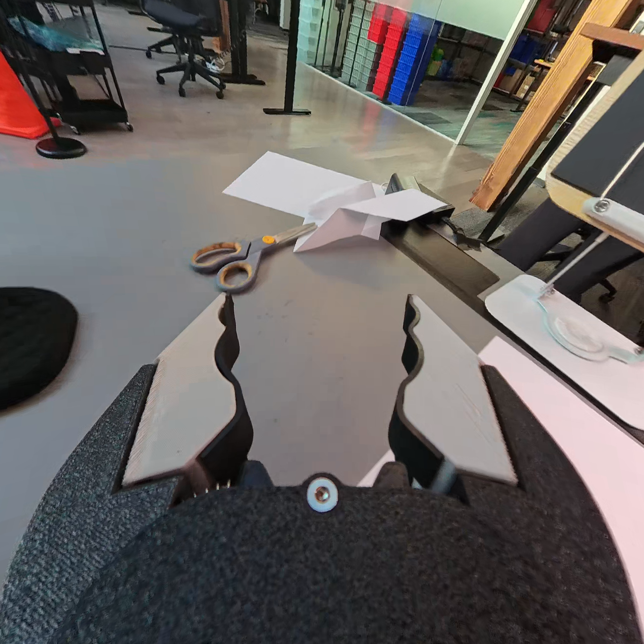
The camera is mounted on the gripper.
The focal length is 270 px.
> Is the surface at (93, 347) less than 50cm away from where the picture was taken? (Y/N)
Y.
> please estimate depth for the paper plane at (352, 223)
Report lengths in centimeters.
41.5cm.
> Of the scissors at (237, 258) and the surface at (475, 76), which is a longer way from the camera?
The surface at (475, 76).
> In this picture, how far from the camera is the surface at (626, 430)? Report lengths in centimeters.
30.6cm.
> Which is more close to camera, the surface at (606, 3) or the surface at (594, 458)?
The surface at (594, 458).
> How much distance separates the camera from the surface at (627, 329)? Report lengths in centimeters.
160.4cm.
